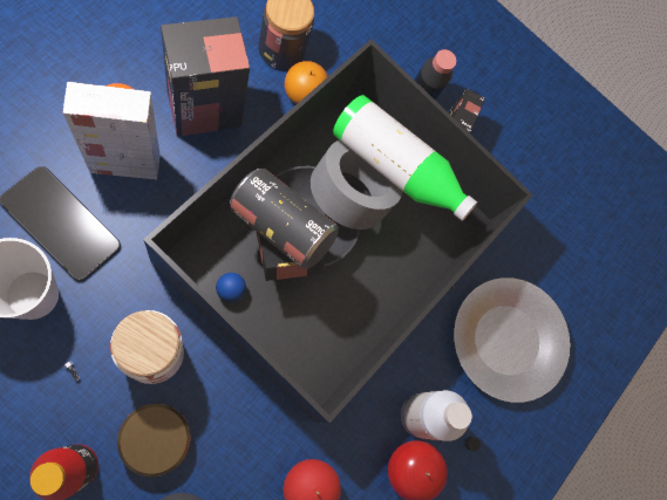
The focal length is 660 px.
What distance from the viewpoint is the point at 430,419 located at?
0.790 metres

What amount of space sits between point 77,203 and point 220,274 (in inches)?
8.17

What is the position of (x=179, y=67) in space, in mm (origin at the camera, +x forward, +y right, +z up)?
(766, -178, 212)

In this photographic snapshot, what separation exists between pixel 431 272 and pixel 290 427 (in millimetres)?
294

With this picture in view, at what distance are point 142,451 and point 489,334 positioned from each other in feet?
1.605

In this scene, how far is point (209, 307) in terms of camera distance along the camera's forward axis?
2.545 ft

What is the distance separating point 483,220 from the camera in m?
0.979

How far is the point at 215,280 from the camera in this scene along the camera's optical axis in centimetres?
88.1

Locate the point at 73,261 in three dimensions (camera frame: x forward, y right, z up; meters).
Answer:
(0.846, -0.333, -0.015)

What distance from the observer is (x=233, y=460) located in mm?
834

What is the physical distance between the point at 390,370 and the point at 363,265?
0.493 ft

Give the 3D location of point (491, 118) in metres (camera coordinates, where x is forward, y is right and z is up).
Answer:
(1.028, 0.247, 0.204)

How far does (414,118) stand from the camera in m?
0.933

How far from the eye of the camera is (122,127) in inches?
29.08

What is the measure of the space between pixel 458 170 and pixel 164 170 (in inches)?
16.28

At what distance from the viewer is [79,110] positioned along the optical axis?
71.2 centimetres

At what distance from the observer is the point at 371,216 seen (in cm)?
85.2
